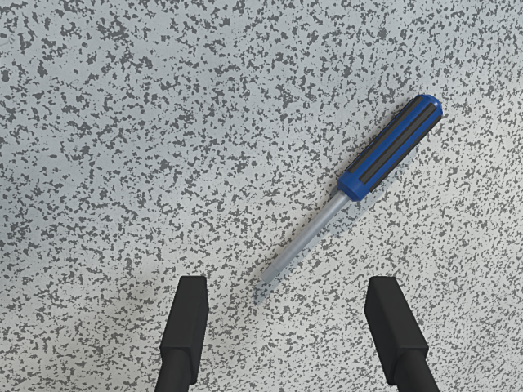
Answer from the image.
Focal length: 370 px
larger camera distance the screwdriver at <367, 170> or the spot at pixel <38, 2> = screwdriver at <367, 170>
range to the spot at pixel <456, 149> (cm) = 22.9
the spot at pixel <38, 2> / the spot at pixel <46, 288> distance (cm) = 13.2
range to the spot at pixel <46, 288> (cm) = 18.6
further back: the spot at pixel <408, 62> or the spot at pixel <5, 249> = spot at pixel <408, 62>
